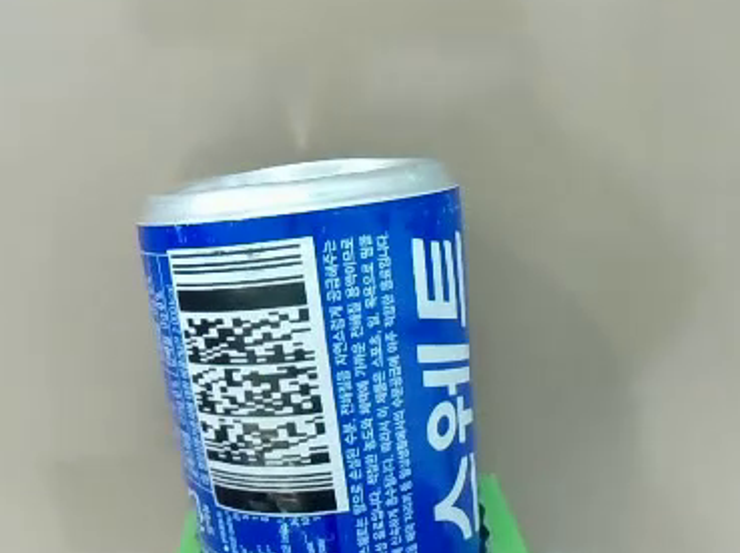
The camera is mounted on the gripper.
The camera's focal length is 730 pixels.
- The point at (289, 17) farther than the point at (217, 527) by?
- 38 mm
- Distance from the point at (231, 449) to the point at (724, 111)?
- 133 mm
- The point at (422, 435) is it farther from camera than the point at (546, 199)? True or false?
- false
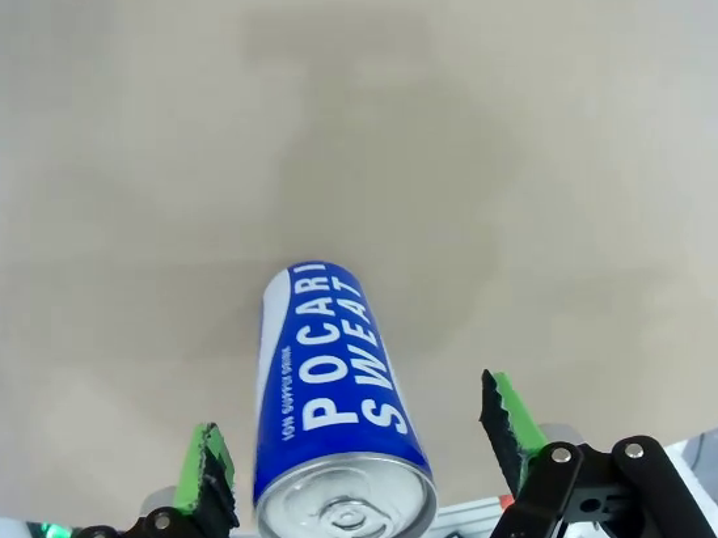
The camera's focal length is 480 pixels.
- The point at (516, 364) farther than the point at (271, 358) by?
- 121 mm
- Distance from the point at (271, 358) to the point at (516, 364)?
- 177 mm
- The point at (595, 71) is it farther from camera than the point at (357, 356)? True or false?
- true
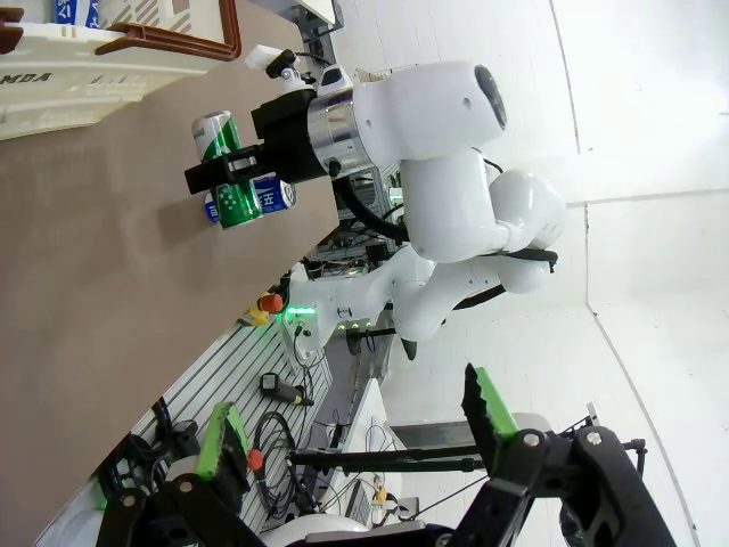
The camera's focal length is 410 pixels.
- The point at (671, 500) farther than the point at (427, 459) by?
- 984 mm
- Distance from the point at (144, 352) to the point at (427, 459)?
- 531 mm
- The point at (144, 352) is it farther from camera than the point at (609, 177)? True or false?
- false
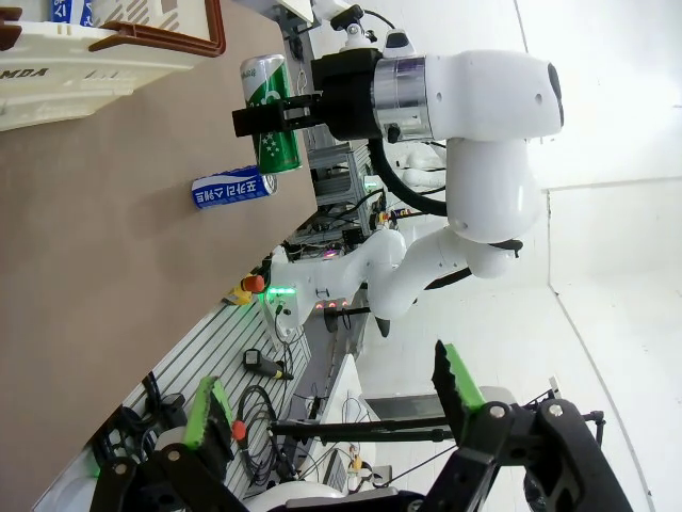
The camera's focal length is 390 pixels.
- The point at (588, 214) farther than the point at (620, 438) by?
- 1718 mm
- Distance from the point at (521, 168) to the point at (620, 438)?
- 2649 mm
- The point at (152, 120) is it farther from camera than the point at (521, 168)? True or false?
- true
